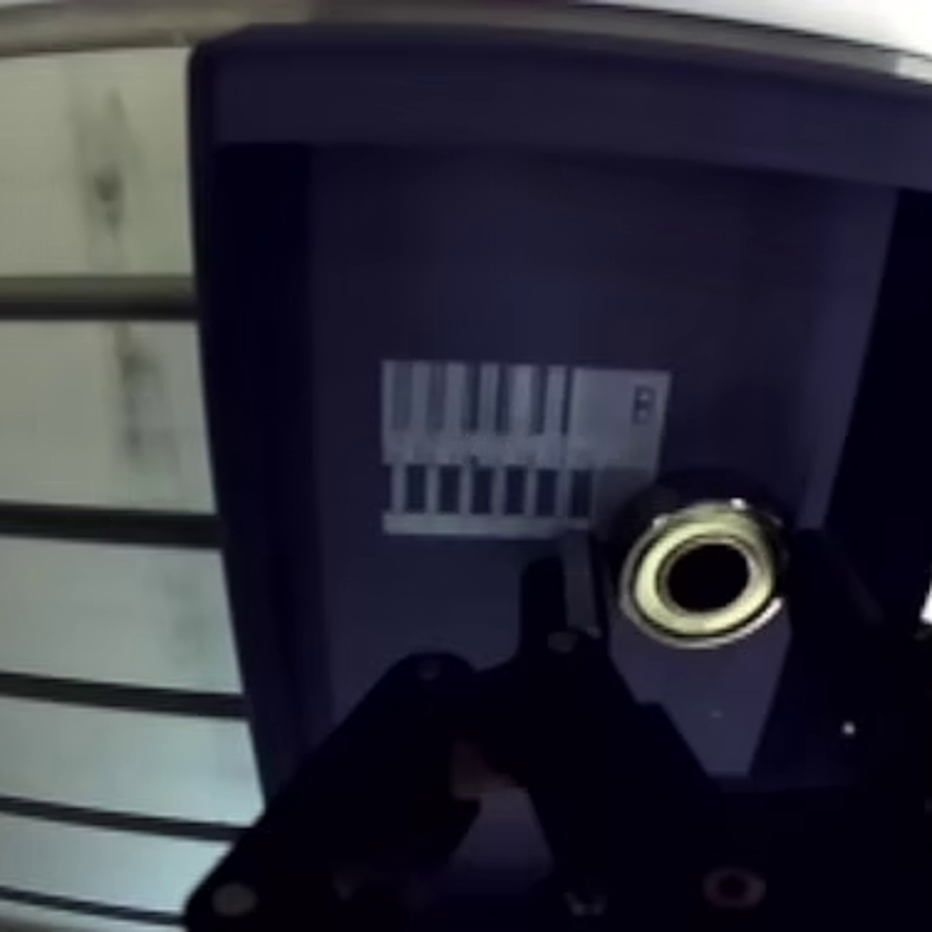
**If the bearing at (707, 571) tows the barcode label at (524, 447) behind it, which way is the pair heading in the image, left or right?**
Right

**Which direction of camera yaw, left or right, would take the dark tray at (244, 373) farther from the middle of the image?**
Right

